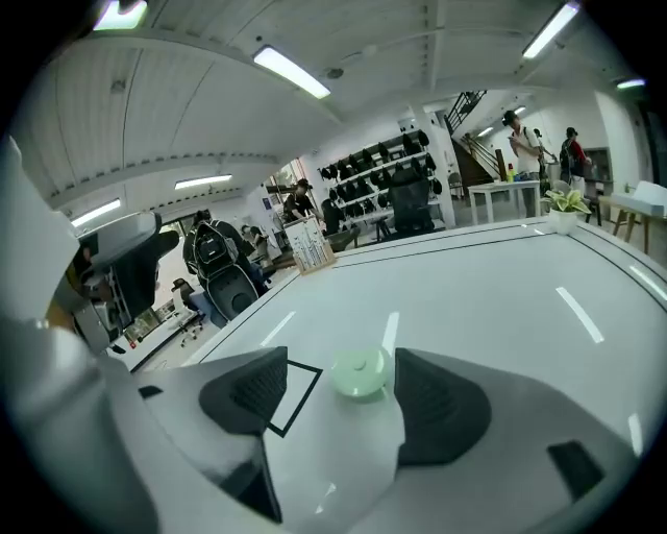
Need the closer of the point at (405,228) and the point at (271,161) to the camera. point at (405,228)
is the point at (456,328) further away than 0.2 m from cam No.
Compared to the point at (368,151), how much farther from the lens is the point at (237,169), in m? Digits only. 0.64
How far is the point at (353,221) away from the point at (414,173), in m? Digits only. 1.69
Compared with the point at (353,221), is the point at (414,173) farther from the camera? No.
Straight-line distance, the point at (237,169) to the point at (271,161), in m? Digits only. 0.88
